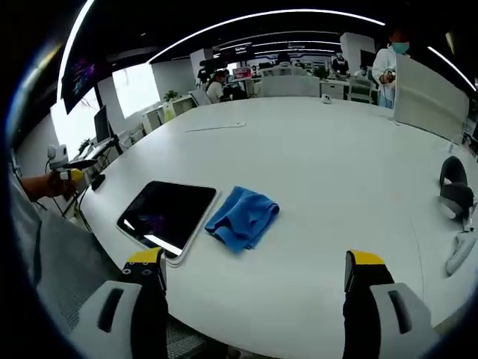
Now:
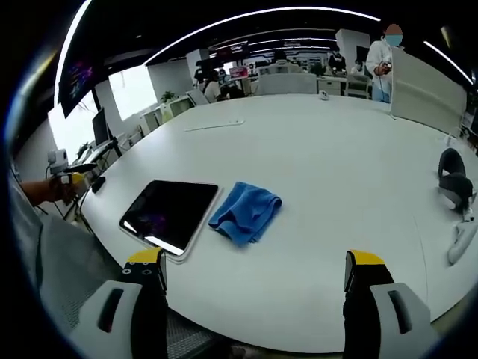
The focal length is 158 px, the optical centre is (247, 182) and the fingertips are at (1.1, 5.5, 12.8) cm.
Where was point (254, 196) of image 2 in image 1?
[252, 202]
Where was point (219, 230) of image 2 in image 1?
[216, 235]
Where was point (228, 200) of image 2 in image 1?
[225, 205]
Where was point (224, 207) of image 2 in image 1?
[221, 212]
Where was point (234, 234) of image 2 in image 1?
[230, 240]
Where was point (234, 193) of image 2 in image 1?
[231, 198]
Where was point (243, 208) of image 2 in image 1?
[239, 214]
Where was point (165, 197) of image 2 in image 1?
[164, 197]
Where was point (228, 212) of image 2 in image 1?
[224, 217]
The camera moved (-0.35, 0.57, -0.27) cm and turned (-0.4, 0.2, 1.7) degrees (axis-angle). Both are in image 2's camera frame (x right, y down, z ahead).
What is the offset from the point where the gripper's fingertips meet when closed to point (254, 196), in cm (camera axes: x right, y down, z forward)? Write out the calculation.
Match in image 1: (252, 202)
Lens distortion: small
Corrected for the turn = (252, 202) rotated by (0.4, -0.2, -1.7) degrees = (252, 201)
Disparity in y = 201 − 196 = 5 px, too small to triangulate
Depth by eye ≈ 24.5 cm
Right of the camera ≈ 1.2 cm
Down from the camera ≈ 2.3 cm
Offset = (right, down, depth) − fingertips = (1.2, 2.3, 24.5) − (1.1, 5.5, 12.8) = (0.1, -3.2, 11.7) cm
Would closing now pinch that exact spot? no
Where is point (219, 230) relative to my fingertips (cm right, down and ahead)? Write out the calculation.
Match in image 1: (216, 235)
Lens distortion: small
Corrected for the turn = (216, 235) rotated by (0.4, -0.2, -1.7) degrees = (217, 235)
Disparity in y = 235 − 230 = 5 px, too small to triangulate
Depth by eye ≈ 22.0 cm
Right of the camera ≈ -4.0 cm
Down from the camera ≈ 7.1 cm
Offset = (right, down, depth) − fingertips = (-4.0, 7.1, 22.0) − (1.1, 5.5, 12.8) = (-5.1, 1.6, 9.2) cm
Would closing now pinch that exact spot? no
